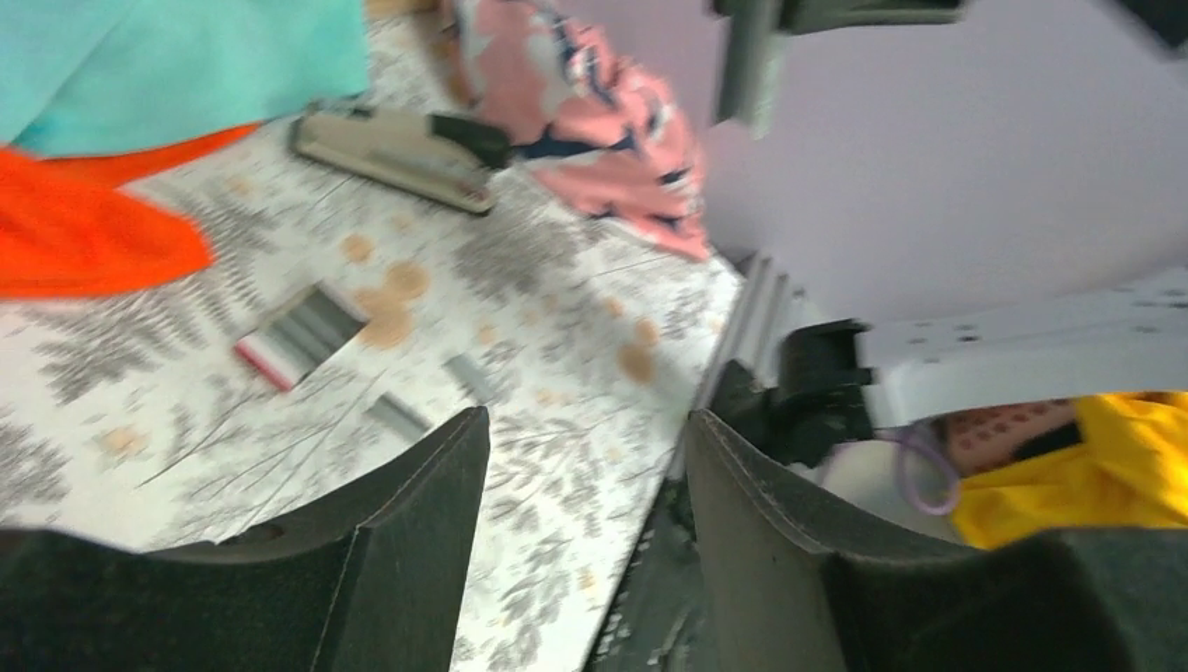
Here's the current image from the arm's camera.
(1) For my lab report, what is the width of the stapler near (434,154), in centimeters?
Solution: Probably around 5.6 cm.
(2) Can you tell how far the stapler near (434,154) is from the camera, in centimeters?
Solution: 44.6 cm from the camera.
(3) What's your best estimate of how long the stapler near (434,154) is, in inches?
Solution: around 5.4 in
